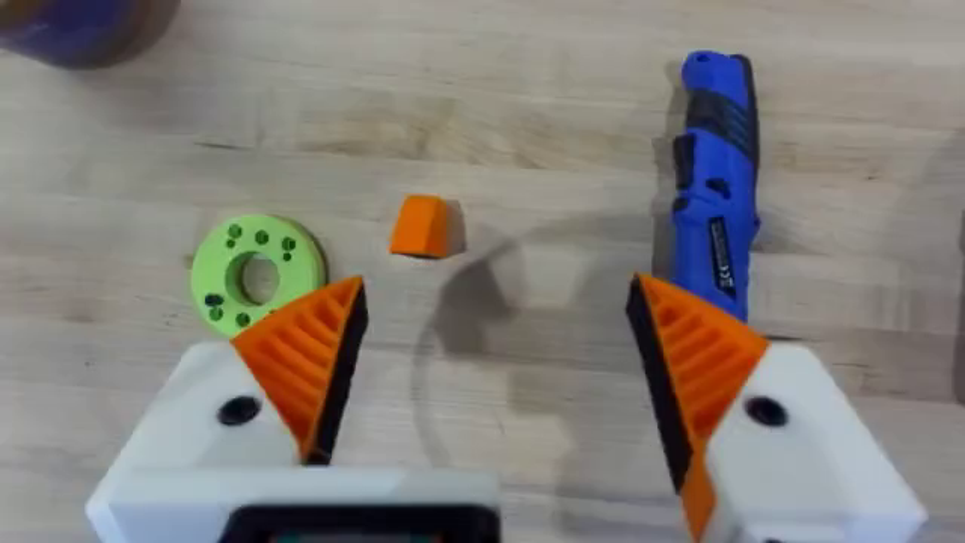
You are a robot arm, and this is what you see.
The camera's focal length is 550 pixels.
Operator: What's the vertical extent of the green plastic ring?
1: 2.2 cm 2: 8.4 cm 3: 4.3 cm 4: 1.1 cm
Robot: 1
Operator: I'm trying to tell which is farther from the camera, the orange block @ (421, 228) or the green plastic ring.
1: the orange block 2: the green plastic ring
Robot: 2
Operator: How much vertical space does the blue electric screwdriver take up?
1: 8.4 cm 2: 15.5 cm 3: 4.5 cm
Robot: 3
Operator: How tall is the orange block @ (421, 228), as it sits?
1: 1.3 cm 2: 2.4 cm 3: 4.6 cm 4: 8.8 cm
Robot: 4
